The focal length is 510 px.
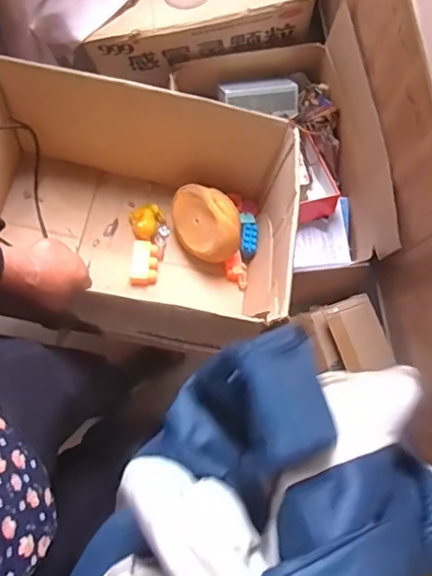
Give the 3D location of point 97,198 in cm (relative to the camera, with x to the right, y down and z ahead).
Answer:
(-23.7, -18.7, 100.2)

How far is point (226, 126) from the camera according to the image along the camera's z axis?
84.1cm

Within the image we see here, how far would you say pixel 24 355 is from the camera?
0.56 meters

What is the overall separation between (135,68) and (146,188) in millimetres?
302

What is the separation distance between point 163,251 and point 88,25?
1.595 feet

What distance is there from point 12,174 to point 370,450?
2.747 feet

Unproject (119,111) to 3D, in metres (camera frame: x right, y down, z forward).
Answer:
(-0.171, -0.316, 0.864)

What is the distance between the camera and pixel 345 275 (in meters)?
1.00

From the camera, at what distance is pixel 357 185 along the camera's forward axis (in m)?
1.13

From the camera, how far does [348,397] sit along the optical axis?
1.380 feet

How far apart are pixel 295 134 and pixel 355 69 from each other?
319 mm

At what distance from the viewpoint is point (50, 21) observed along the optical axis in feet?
3.27

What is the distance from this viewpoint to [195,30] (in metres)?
0.98

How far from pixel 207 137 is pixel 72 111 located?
0.807 feet

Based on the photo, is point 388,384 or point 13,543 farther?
point 388,384

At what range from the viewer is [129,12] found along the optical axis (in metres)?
0.99

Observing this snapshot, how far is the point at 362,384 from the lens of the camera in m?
0.44

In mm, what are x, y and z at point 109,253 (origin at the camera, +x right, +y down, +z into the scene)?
(-207, -77, 984)

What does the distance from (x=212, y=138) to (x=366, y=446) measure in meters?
0.62
